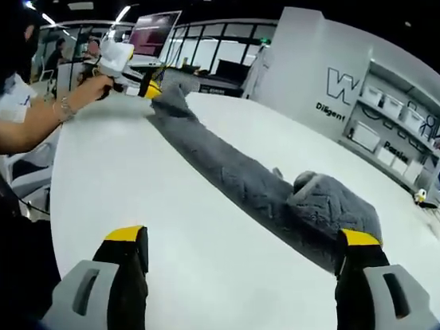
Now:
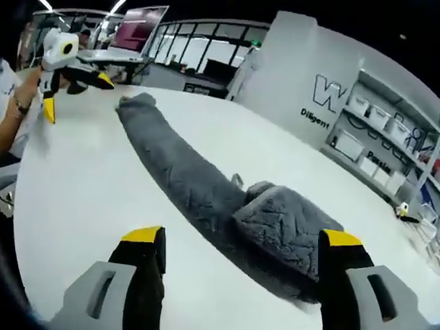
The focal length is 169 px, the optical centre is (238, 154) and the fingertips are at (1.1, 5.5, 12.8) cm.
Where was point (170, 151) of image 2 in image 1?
[214, 149]
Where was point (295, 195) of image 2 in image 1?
[335, 181]
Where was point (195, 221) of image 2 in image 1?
[250, 210]
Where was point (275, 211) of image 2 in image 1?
[323, 194]
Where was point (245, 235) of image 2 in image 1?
[299, 217]
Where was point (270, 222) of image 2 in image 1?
[320, 204]
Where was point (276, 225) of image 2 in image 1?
[326, 206]
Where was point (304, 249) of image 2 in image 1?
[348, 225]
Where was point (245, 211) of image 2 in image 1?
[299, 196]
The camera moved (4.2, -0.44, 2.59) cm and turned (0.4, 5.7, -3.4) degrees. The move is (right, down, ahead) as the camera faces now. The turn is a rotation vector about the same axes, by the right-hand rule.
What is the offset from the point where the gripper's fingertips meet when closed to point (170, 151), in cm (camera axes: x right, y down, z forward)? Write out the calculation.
Same point in image 1: (214, 149)
Lens distortion: too large to triangulate
Depth by eye ≈ 25.9 cm
Right of the camera ≈ -11.1 cm
Down from the camera ≈ -0.5 cm
From the fingertips = (right, down, depth) - fingertips = (-11.1, -0.5, 25.9) - (1.1, 5.5, 12.8) = (-12.2, -6.0, 13.1) cm
Between the fingers? no
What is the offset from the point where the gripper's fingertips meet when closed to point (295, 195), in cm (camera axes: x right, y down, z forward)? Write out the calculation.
Same point in image 1: (335, 181)
Lens distortion: too large to triangulate
Depth by eye ≈ 18.8 cm
Right of the camera ≈ 6.8 cm
Down from the camera ≈ 4.9 cm
From the fingertips = (right, down, depth) - fingertips = (6.8, 4.9, 18.8) - (1.1, 5.5, 12.8) = (5.7, -0.6, 6.0) cm
Between the fingers? no
